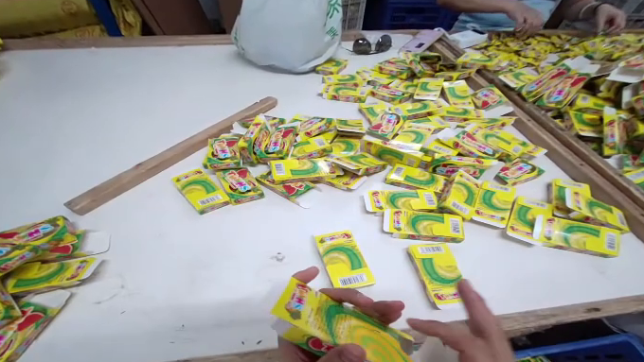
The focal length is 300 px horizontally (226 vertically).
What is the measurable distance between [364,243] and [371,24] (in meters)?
2.687

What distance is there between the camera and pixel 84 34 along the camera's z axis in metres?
1.626

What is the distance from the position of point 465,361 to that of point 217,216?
412 millimetres

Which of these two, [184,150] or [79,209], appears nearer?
[79,209]

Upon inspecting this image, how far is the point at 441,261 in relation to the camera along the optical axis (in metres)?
0.391

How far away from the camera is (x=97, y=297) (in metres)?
0.348

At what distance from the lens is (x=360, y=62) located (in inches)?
37.94

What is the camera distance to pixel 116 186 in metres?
0.507

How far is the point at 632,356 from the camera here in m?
0.547

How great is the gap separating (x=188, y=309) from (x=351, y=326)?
0.892ft

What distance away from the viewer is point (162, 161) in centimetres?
55.0

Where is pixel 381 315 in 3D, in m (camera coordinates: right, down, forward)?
(0.044, 0.130, 0.195)

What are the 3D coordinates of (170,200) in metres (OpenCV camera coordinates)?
(-0.250, 0.046, 0.489)

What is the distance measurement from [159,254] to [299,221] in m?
0.216

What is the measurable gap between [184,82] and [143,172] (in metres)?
0.471

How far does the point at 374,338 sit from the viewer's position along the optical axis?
0.167 m

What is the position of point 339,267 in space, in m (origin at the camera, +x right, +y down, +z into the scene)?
(0.023, 0.154, 0.376)

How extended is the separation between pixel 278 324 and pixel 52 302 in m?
0.361

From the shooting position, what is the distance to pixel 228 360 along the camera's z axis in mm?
266
